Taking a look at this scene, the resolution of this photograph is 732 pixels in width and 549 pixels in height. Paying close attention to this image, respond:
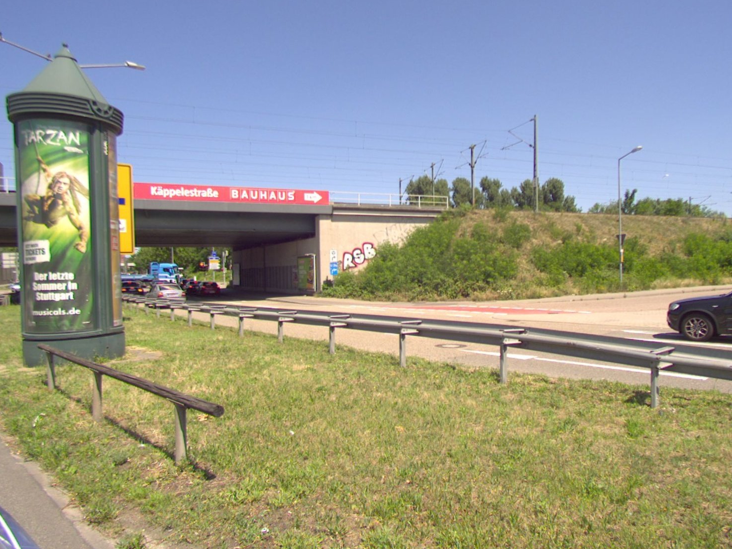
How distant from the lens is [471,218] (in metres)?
39.5

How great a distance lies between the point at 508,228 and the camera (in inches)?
1437

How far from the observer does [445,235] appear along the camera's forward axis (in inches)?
1389

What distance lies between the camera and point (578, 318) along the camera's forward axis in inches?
748

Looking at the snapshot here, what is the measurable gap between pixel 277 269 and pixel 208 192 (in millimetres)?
13513

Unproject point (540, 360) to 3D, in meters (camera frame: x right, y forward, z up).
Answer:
(3.34, 9.29, -1.59)

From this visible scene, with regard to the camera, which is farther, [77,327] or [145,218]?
[145,218]

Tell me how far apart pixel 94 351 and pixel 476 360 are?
6.82 m

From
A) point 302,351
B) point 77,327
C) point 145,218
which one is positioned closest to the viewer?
point 77,327

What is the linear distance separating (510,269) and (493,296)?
2.77 metres

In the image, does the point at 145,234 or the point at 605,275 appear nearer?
the point at 605,275

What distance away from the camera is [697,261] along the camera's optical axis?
126 ft

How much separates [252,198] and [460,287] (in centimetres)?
1598

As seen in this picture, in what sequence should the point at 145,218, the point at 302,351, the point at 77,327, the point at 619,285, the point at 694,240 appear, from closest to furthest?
the point at 77,327
the point at 302,351
the point at 619,285
the point at 145,218
the point at 694,240

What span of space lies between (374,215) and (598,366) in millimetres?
30907

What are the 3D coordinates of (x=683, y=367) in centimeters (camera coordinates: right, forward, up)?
(358, 536, -102)

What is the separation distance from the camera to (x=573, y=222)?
43.1 metres

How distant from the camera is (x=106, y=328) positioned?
889 cm

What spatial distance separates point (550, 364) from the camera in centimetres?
874

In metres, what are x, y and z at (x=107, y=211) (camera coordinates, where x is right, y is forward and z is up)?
(-4.51, 9.02, 1.06)

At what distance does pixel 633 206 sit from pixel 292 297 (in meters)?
43.9

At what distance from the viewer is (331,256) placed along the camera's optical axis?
36.7 metres

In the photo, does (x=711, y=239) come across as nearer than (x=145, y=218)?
No
